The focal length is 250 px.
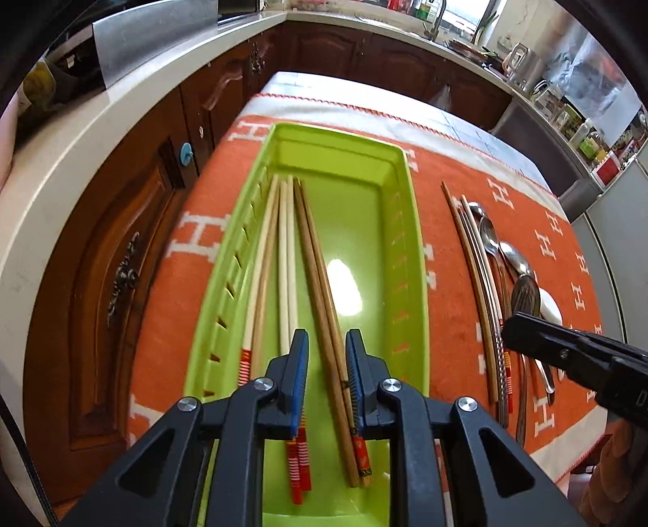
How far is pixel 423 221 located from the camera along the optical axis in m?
0.224

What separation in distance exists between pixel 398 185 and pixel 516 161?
459mm

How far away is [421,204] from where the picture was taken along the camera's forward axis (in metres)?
0.234

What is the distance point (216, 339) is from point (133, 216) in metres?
0.214

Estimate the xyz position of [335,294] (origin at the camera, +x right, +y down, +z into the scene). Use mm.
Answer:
(9, 13, 173)

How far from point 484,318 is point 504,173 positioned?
1.030 feet

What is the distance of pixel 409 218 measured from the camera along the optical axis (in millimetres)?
166

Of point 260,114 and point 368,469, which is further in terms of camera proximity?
point 260,114

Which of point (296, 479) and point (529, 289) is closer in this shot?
point (296, 479)

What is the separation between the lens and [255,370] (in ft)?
0.451

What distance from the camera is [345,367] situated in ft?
0.484

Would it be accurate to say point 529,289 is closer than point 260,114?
Yes

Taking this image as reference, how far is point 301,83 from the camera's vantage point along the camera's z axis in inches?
13.23

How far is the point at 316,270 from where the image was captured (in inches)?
6.84

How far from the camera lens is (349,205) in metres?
0.212

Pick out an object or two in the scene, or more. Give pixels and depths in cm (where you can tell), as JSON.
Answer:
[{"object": "orange cloth", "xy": [454, 324], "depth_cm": 18.1}, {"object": "green tray", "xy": [407, 243], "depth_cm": 16.3}, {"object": "pale counter", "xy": [81, 142]}]

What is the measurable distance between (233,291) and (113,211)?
17.5 cm

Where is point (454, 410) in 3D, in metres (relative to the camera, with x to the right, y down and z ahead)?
(0.043, 0.044, 0.064)
